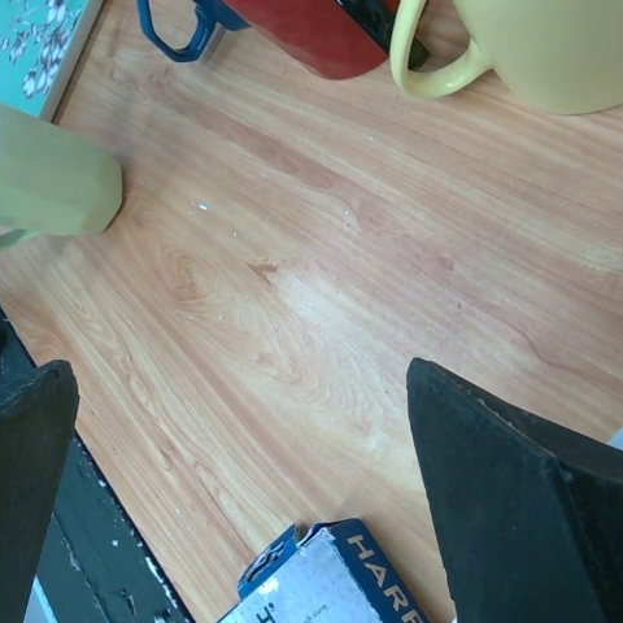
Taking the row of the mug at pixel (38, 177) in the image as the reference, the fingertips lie below it.
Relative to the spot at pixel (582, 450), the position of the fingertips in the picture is higher.
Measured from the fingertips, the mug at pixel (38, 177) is 29.2 cm away.
